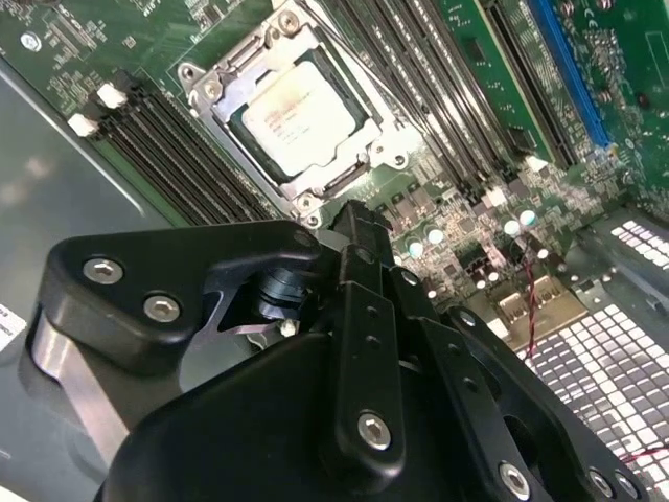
Q1. Along the viewing direction, how far away is pixel x=324, y=48 in millimetres?
A1. Roughly 183 mm.

Q2. Which sits further from the lens, pixel x=543, y=143 or pixel x=602, y=279?
A2. Pixel x=602, y=279.

Q3. Tell me the distance from the viewpoint to pixel x=46, y=225. In millimetres, please.
A3. Roughly 215 mm.

Q4. What is the depth value of pixel x=343, y=368 in millimetres?
A4. Roughly 71 mm.

Q5. Depth-wise, which is further back, pixel x=58, y=305 or pixel x=620, y=366?
A5. Pixel x=620, y=366.

